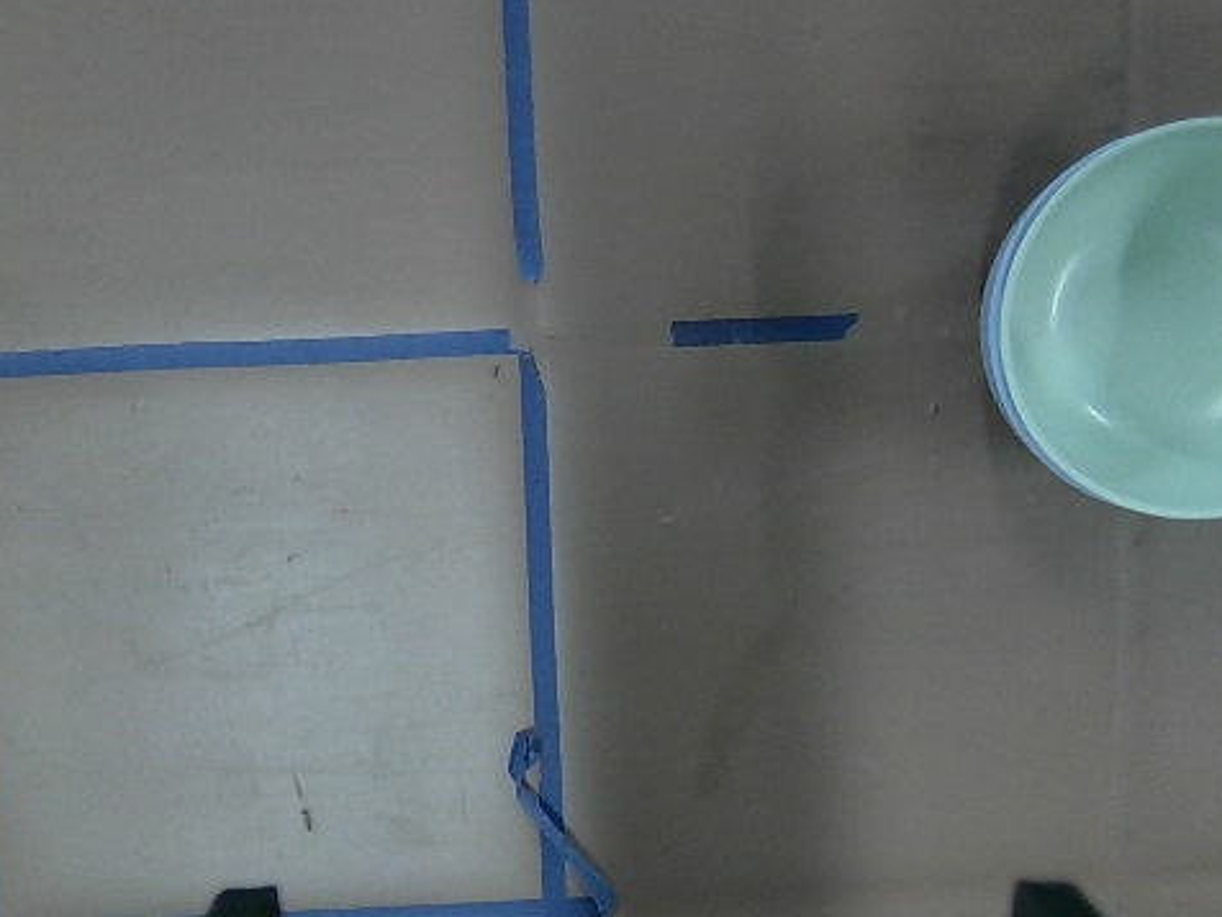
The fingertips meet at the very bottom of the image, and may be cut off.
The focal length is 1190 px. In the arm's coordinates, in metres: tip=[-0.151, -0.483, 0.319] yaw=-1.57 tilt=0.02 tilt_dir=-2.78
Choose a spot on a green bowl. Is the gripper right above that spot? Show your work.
Green bowl: at (1192, 309)
Going straight down, the gripper lands at: (587, 513)
Offset right in the picture ≈ 0.236 m
Offset up in the picture ≈ 0.079 m
Picture right, in the arm's axes = (cos(yaw), sin(yaw)) = (cos(-1.57), sin(-1.57)) = (0.001, -1.000)
Picture up, in the arm's axes = (-sin(yaw), cos(yaw)) = (1.000, 0.001)
Move = offset right × picture right + offset up × picture up = 0.236 × (0.001, -1.000) + 0.079 × (1.000, 0.001) = (0.079, -0.236) m
Target = tip + move = (-0.151, -0.483) + (0.079, -0.236) = (-0.072, -0.719) m
Distance to move = √(0.079² + (-0.236)²) = 0.249 m
Lined up (within 0.02 m)? 0.249 ≥ 0.02, so no
